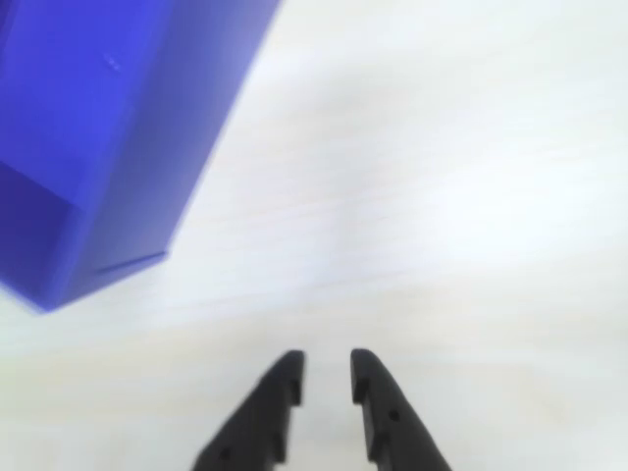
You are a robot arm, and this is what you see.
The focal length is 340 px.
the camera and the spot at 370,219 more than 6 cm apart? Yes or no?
yes
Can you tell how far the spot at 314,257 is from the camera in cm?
It's 13.8 cm away.
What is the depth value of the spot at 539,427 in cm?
It's 12.2 cm away.
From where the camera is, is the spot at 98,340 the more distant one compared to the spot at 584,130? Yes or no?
yes
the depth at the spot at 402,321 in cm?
About 13.1 cm.
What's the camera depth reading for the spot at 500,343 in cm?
It's 12.4 cm away.
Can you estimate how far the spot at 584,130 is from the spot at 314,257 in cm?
About 10.3 cm.
